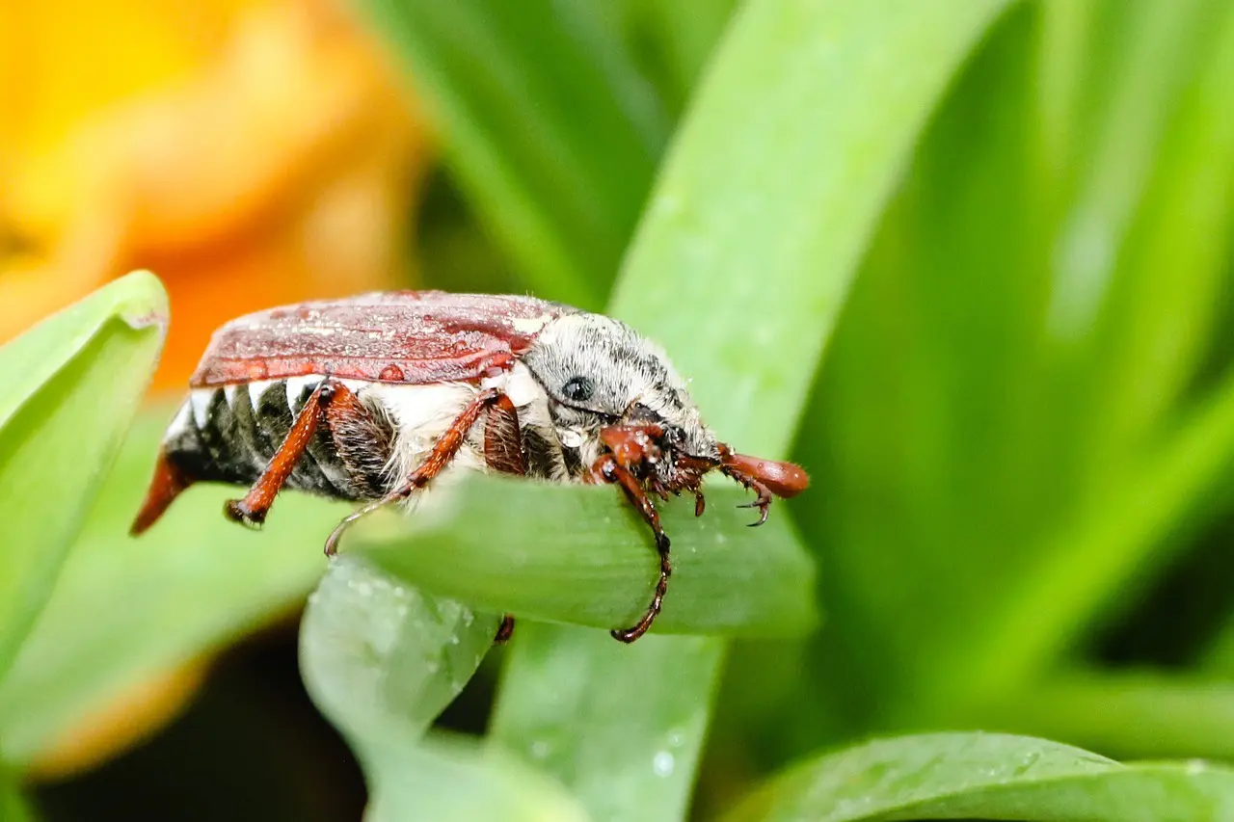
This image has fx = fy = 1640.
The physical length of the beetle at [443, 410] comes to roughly 26 mm.
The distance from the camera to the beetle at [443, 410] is 69 mm.
